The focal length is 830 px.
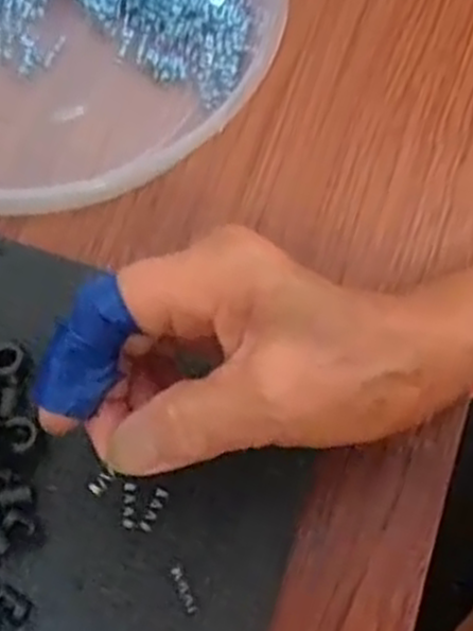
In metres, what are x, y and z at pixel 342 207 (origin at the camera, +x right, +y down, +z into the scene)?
(0.046, -0.048, 0.378)

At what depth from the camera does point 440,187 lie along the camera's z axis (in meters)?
0.385

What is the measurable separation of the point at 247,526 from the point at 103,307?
0.108 metres

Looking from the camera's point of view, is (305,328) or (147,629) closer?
(305,328)

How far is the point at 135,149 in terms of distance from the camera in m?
0.385

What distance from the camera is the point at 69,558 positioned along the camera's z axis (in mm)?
286

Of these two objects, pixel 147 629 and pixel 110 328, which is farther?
pixel 147 629

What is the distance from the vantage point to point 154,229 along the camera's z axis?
36.2 centimetres

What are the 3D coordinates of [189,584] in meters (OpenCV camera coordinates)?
(-0.017, 0.094, 0.285)

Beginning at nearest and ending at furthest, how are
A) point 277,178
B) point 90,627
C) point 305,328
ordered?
1. point 305,328
2. point 90,627
3. point 277,178

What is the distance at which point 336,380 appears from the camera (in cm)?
23.6

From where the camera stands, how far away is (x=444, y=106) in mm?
409

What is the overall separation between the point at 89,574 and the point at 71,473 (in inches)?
1.42

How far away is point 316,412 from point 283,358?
17 millimetres

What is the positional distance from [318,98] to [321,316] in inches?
7.65

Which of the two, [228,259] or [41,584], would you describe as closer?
[228,259]

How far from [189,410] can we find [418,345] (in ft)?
0.231

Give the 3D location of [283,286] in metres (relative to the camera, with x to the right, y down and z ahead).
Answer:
(0.013, -0.008, 0.237)

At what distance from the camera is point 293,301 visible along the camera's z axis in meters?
0.237

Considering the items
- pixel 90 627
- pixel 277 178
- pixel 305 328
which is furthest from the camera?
pixel 277 178

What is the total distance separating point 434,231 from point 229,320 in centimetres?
16.8

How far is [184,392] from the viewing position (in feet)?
0.814

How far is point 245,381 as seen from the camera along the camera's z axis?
23.3cm
